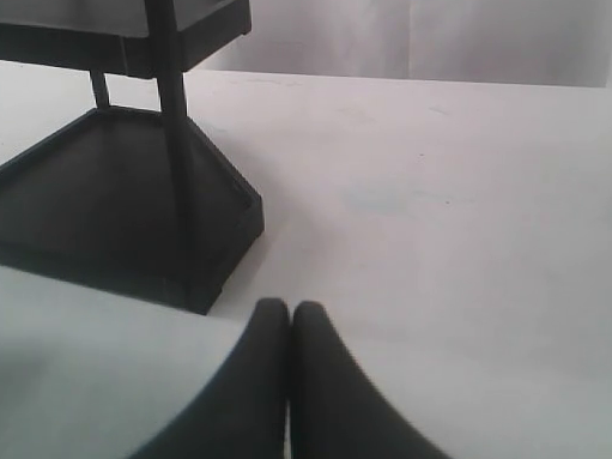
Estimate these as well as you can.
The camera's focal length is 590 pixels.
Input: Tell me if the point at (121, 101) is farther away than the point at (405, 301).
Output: Yep.
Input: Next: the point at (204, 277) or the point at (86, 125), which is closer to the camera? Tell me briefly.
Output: Going with the point at (204, 277).
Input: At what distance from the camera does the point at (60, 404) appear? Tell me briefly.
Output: Somewhere near 13.3 in.
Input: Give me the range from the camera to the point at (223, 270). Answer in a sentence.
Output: It's 15.4 in away.
